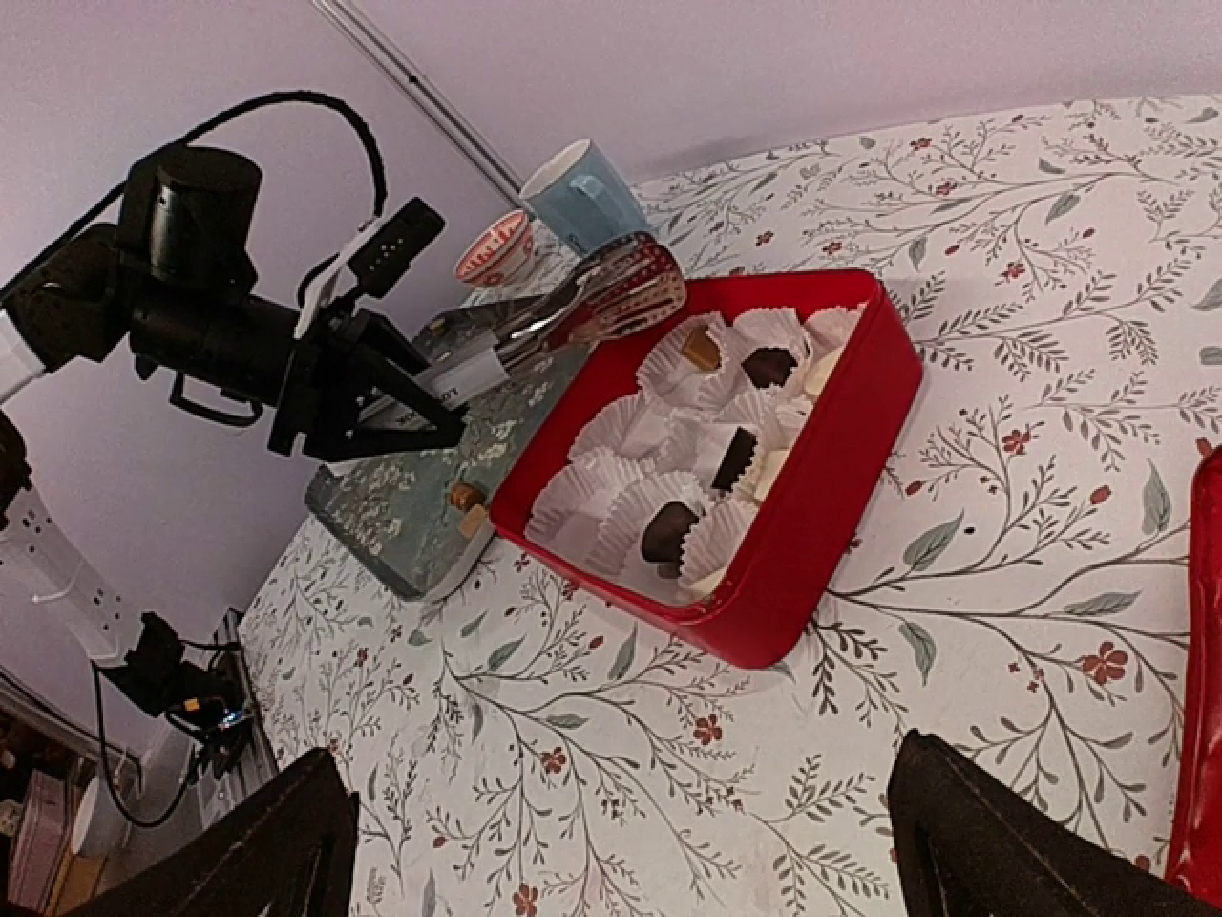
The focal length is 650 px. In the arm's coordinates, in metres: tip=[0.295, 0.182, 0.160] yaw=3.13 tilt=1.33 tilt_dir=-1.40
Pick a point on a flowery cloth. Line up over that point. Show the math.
Flowery cloth: at (548, 759)
Where the gripper would land: (889, 873)
Gap right in the picture ~ -0.156 m
Gap up in the picture ~ 0.087 m
Picture right, in the arm's axes = (cos(yaw), sin(yaw)) = (cos(3.13), sin(3.13)) = (-1.000, 0.012)
Picture up, in the arm's axes = (-sin(yaw), cos(yaw)) = (-0.012, -1.000)
Move = gap right * picture right + gap up * picture up = -0.156 * (-1.000, 0.012) + 0.087 * (-0.012, -1.000) = (0.155, -0.089) m
New position = tip + move = (0.295, 0.182) + (0.155, -0.089) = (0.450, 0.093) m
Distance to move = sqrt(0.155**2 + (-0.089)**2) = 0.179 m
Lined up already (within 0.02 m)? 0.179 >= 0.02, so no
